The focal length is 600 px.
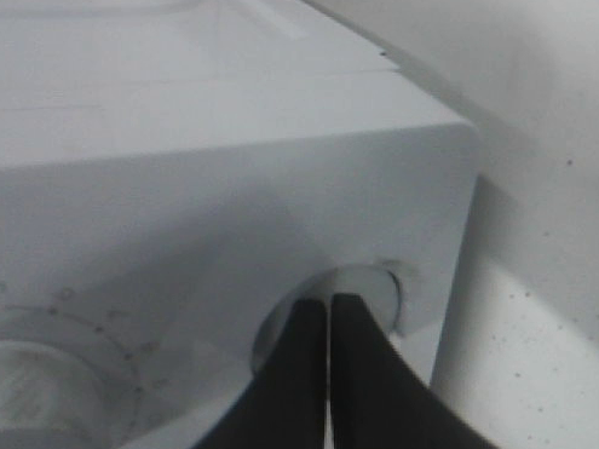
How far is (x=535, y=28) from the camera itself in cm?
12.3

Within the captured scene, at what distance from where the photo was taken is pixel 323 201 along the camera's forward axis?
105 millimetres

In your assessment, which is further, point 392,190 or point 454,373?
point 454,373

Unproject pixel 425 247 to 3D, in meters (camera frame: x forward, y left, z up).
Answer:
(0.122, -0.025, -0.005)

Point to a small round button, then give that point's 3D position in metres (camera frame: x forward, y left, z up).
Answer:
(393, 289), at (0.124, -0.019, -0.013)

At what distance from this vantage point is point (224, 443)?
7.3 cm

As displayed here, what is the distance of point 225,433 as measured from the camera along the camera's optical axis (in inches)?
2.98

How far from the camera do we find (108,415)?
108 mm

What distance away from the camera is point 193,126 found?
0.319ft

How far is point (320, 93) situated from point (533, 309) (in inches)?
2.67

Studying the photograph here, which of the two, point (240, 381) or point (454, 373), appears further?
point (454, 373)

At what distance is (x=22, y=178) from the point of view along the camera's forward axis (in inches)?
3.28

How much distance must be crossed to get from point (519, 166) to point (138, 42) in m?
0.087

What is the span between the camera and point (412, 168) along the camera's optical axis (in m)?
0.110

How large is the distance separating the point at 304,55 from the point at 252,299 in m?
0.059

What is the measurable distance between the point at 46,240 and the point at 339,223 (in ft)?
0.157

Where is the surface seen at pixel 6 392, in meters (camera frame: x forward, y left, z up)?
(0.087, 0.040, -0.023)

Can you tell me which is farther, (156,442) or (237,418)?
(156,442)
